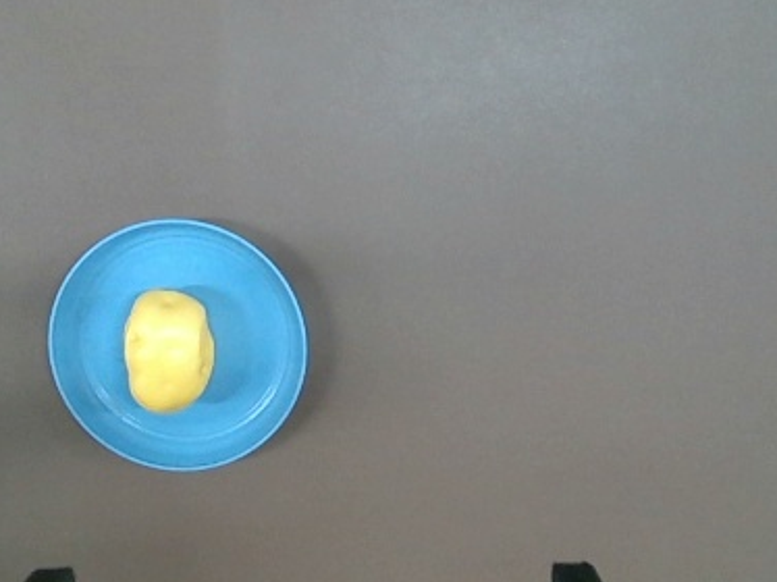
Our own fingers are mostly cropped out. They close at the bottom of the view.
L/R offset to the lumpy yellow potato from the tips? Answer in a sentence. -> Taken left-right from the claw, the lumpy yellow potato is located 13.2 centimetres left.
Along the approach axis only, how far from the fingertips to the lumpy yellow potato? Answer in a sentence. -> The gripper's remaining advance to be level with the lumpy yellow potato is 42.2 centimetres.
